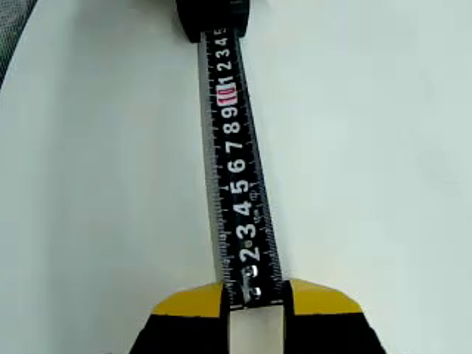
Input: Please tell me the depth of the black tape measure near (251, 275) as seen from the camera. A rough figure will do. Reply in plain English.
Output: Somewhere near 0.12 meters.
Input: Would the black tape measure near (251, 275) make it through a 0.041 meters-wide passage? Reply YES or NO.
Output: YES
